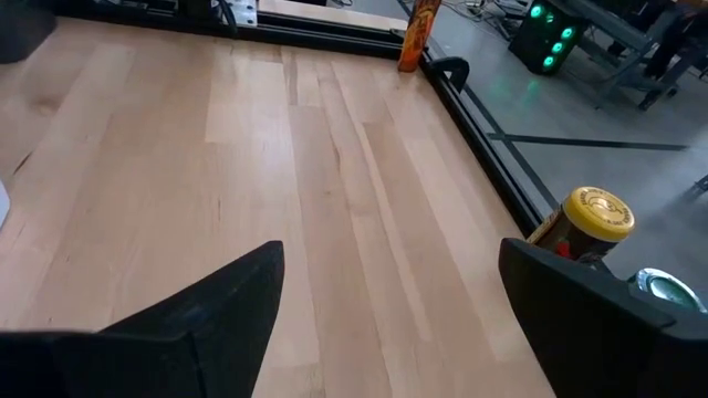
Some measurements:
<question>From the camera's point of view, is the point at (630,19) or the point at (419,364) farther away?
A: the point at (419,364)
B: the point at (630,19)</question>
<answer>B</answer>
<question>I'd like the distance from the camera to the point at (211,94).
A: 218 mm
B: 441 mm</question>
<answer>B</answer>
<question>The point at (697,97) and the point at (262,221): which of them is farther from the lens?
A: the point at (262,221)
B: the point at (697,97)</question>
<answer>B</answer>
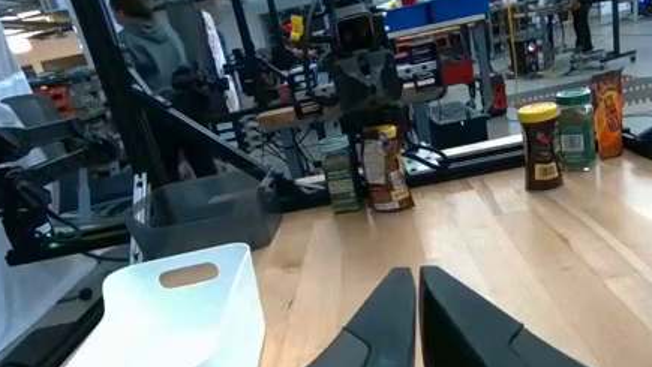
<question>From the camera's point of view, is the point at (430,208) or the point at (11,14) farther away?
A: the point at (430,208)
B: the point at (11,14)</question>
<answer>B</answer>
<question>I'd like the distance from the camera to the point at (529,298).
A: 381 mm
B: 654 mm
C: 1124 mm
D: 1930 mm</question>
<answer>A</answer>
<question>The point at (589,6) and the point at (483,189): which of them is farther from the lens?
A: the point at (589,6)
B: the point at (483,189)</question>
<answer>A</answer>
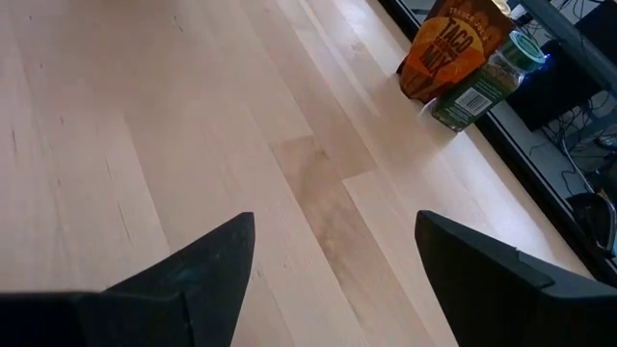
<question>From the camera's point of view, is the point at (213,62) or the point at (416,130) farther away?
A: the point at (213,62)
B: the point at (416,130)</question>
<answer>B</answer>
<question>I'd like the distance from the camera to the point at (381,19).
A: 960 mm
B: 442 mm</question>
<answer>B</answer>
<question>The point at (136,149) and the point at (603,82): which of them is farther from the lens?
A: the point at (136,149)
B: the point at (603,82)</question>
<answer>B</answer>
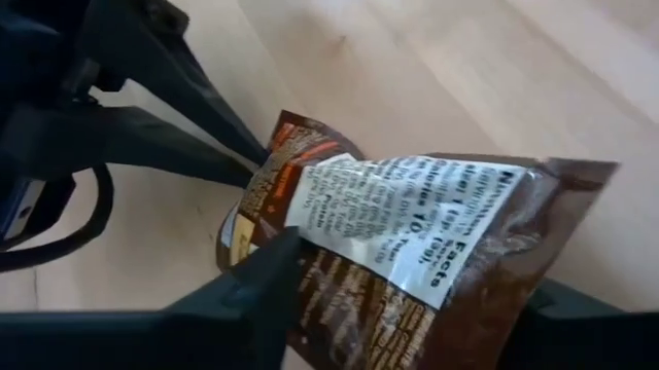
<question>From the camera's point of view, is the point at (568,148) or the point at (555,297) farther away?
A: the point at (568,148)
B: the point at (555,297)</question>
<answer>A</answer>
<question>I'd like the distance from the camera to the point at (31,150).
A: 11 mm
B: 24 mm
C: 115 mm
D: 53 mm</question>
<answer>C</answer>
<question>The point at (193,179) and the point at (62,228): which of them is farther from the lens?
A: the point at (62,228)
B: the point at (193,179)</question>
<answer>A</answer>
